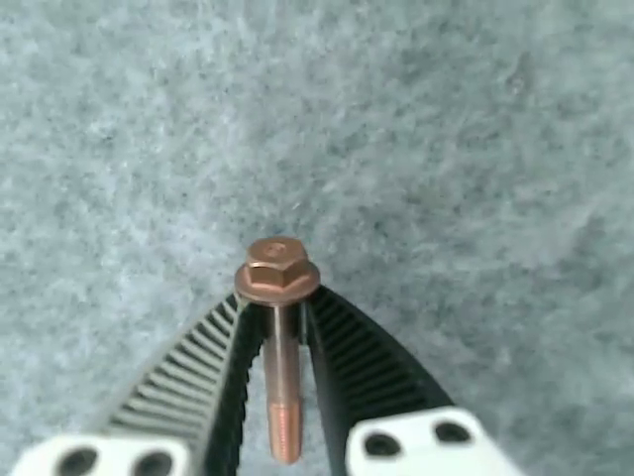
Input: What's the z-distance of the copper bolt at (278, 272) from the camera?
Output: 105 mm
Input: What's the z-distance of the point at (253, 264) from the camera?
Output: 108 mm
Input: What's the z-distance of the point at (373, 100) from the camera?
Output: 130 mm
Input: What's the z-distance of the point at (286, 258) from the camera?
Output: 107 mm
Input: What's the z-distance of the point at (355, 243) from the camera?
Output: 135 mm
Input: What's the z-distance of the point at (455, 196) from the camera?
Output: 132 mm
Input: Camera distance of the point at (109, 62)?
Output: 133 mm
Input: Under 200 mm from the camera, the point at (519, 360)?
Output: yes
